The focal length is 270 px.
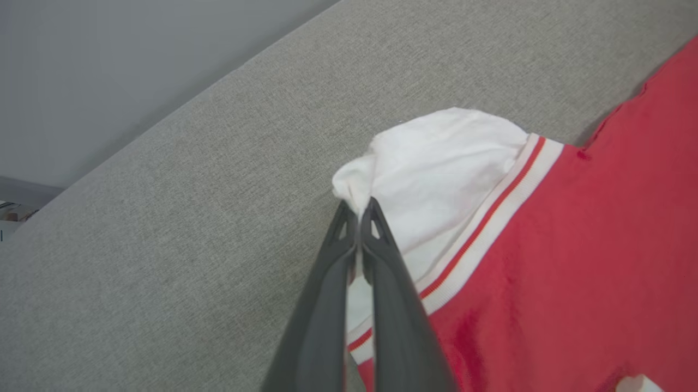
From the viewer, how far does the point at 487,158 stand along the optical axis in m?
0.15

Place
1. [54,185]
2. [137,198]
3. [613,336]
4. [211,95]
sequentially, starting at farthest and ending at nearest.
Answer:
[54,185] → [211,95] → [137,198] → [613,336]

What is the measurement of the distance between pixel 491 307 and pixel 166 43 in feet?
1.47

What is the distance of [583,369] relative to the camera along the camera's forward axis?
0.13 meters

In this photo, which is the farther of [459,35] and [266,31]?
[266,31]

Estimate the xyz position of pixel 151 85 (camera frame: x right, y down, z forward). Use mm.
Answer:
(-285, -146, 373)

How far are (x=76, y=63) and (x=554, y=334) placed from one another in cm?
51.2

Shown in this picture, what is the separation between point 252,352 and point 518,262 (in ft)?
0.51

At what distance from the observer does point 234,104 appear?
195mm

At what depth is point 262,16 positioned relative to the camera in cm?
37.3

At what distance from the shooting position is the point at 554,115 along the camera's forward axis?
0.17 metres

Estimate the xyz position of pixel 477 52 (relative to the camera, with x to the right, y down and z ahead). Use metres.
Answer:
(0.091, -0.094, 0.185)

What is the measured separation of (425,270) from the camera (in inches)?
5.59

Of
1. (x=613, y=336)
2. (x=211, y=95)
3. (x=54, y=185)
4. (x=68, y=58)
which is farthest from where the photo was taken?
(x=54, y=185)

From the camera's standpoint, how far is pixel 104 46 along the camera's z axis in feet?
0.98

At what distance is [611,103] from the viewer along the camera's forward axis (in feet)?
0.55

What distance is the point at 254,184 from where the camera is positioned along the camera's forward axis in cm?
17.0

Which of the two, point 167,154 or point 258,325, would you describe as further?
point 167,154

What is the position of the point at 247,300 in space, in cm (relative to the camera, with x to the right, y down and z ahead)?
(-5.8, 6.6, 15.1)

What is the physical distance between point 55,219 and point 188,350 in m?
0.15

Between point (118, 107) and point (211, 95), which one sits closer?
point (211, 95)

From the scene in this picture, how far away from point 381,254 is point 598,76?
20.9 centimetres

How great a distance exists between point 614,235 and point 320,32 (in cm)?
24.1
